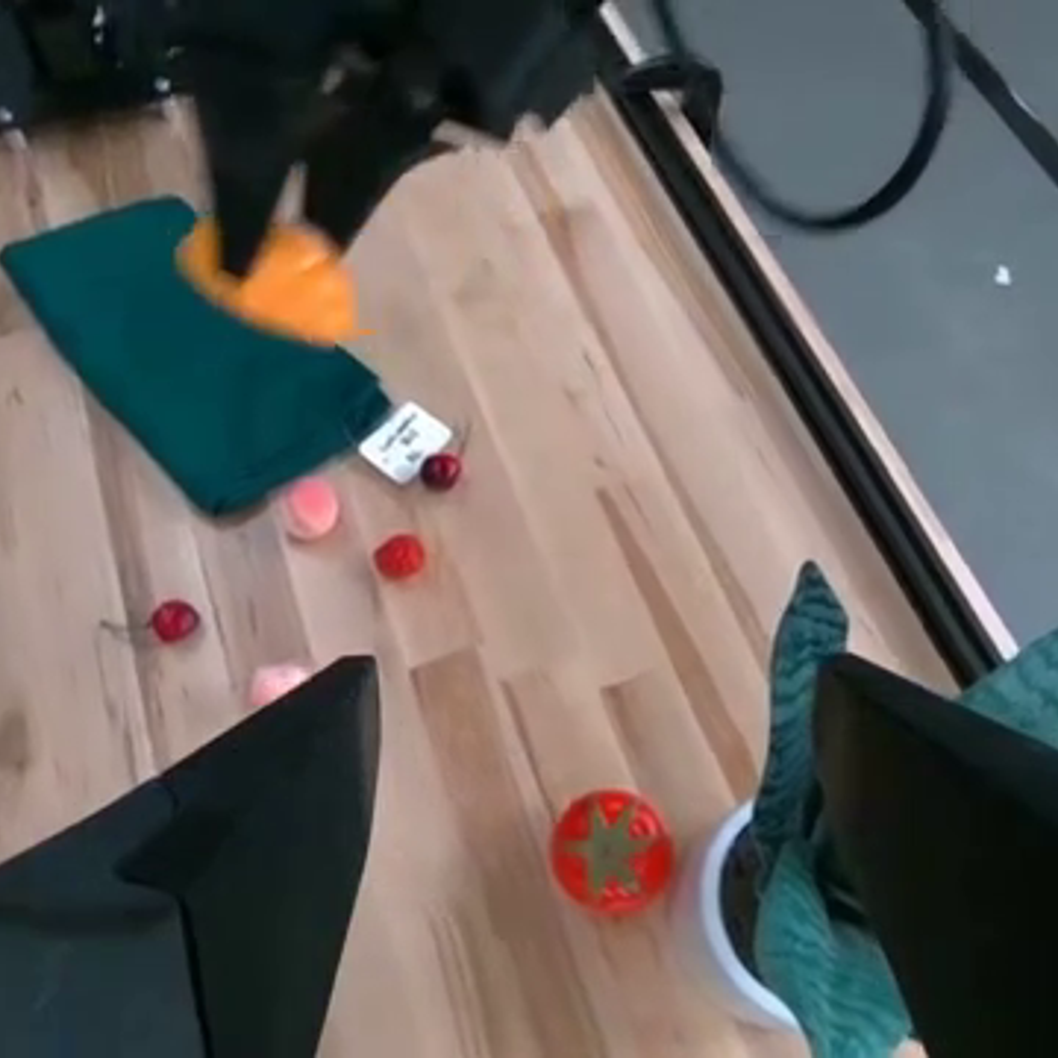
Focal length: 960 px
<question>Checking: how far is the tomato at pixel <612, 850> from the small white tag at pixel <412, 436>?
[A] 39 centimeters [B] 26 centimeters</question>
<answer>[B] 26 centimeters</answer>
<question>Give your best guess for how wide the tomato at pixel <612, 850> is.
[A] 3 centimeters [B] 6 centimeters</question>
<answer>[B] 6 centimeters</answer>
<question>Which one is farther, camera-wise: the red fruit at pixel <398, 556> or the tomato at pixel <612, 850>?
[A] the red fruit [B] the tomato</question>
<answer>[A] the red fruit</answer>
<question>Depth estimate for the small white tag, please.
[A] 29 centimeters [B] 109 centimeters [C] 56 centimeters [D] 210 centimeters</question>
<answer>[C] 56 centimeters</answer>
